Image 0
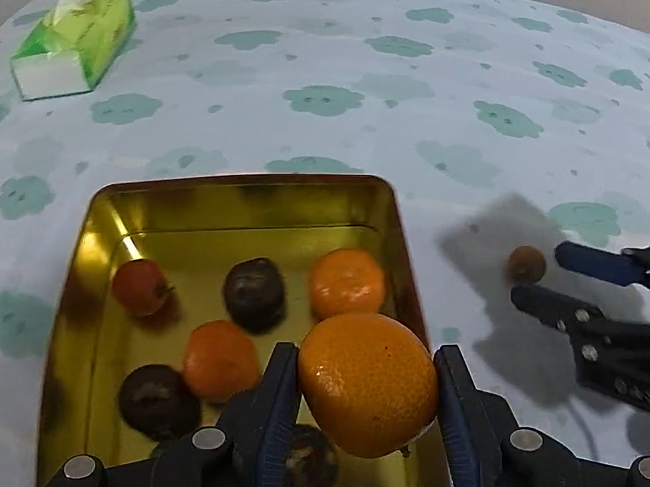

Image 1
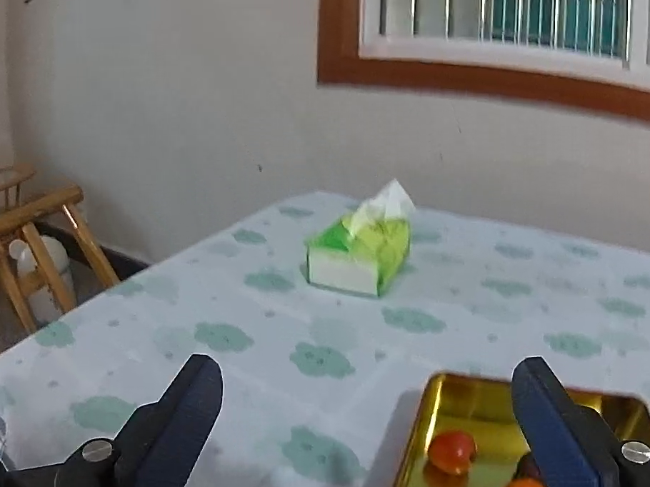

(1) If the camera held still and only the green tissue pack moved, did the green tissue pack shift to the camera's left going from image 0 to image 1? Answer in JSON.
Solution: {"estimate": "no"}
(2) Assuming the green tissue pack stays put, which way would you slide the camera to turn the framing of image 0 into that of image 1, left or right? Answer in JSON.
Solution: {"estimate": "left"}
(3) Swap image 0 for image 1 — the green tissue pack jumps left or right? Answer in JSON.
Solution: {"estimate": "right"}
